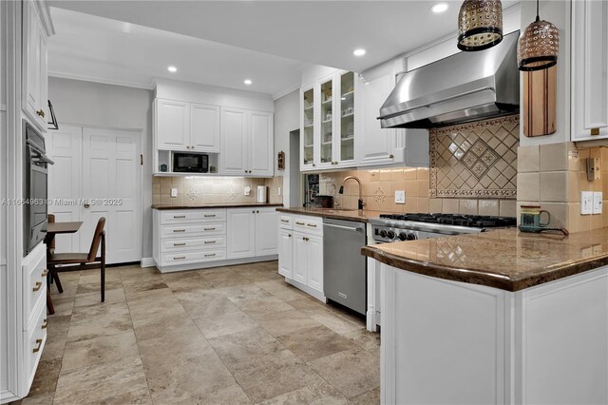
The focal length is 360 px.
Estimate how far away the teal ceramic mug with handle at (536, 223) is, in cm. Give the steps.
Edge pixels: (518, 227), (568, 232)
Physical size ≈ 27.0 cm
Apparent size = √((568 - 518)² + (232 - 227)²) = 50 px
Distance = focal length · physical size / apparent size = 360 · 27.0 / 50 = 194.4 cm
